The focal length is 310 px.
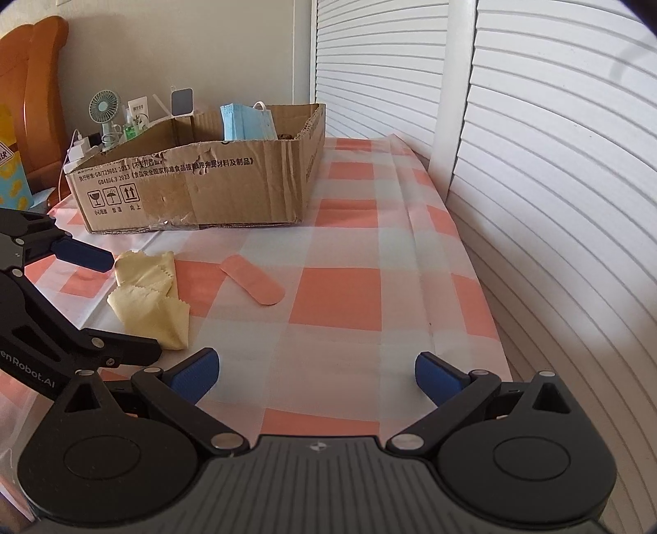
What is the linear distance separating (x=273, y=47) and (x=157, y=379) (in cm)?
111.1

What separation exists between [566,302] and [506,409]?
23.9cm

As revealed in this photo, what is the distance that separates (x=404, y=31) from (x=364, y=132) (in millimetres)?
283

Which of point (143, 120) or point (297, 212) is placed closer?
point (297, 212)

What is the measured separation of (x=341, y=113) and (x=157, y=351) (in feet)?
2.624

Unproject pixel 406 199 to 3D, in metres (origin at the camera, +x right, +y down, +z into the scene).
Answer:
(0.091, -0.089, 0.309)

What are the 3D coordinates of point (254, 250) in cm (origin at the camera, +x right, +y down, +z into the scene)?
(-5.3, -2.6, 24.3)

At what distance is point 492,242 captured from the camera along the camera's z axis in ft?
1.052

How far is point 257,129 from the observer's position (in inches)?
11.52

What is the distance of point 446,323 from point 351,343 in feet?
0.207

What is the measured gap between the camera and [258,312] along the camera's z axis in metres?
0.192

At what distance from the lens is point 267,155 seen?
218 mm

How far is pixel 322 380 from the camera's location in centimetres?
15.4

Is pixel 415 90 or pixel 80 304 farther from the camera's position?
pixel 415 90

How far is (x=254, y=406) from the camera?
14.2 centimetres

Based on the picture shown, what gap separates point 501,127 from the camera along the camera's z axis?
25.9 centimetres

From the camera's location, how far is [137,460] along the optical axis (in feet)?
0.139

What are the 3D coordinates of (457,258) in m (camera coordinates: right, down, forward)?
(0.111, -0.019, 0.230)

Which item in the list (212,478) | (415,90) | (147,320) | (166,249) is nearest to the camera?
(212,478)

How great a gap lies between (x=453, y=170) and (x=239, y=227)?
0.926 feet

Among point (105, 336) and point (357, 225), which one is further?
point (357, 225)

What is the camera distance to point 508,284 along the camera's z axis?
12.09 inches

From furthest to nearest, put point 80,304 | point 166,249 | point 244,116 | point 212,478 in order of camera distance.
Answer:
point 244,116 > point 166,249 > point 80,304 > point 212,478
